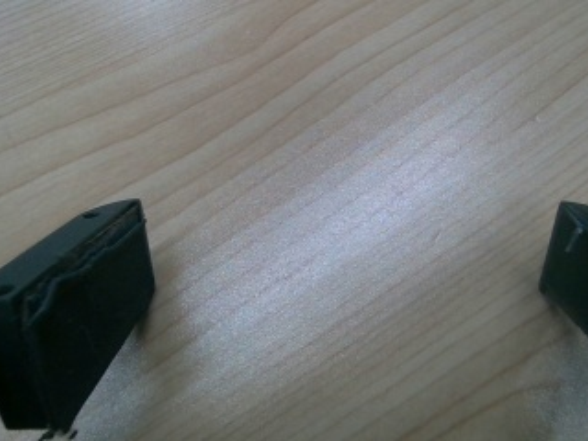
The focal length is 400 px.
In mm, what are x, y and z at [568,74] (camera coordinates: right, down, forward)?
(86, -46, 119)

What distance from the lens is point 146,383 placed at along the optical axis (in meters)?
0.090

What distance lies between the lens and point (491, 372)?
0.285 ft

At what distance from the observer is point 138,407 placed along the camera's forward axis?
8.8 centimetres

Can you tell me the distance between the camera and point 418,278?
0.316ft

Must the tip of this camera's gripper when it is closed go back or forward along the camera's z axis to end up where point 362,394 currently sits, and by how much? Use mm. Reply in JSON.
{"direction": "back", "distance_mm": 25}

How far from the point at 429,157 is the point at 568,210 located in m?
0.044

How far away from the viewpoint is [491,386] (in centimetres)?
8.6

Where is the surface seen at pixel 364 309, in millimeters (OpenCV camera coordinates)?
(17, 21, 94)

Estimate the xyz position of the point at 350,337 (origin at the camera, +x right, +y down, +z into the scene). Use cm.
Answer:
(1.3, 2.7, 9.2)

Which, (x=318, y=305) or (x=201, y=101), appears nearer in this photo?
(x=318, y=305)

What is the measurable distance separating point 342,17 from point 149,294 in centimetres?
10.4

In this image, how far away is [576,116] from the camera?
0.112 m

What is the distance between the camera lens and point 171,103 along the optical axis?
11.9 centimetres

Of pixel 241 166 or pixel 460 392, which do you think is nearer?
pixel 460 392

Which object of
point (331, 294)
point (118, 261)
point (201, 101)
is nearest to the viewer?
point (118, 261)

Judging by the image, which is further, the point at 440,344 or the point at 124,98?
the point at 124,98

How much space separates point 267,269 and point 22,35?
111 mm

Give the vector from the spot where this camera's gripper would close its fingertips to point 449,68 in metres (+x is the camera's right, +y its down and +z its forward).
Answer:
(0.030, -0.054, 0.009)

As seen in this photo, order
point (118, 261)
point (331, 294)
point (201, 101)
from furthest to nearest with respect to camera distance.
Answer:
point (201, 101)
point (331, 294)
point (118, 261)

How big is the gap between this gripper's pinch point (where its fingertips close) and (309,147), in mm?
30

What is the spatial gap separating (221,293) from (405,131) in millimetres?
67

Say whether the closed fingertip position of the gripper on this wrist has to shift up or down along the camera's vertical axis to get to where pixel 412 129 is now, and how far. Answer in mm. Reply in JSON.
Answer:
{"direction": "up", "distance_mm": 33}

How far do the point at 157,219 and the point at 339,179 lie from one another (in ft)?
0.160

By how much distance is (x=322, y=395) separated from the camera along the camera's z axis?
3.42 inches

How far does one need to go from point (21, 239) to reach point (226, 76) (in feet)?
0.233

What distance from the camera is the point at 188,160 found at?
0.366 ft
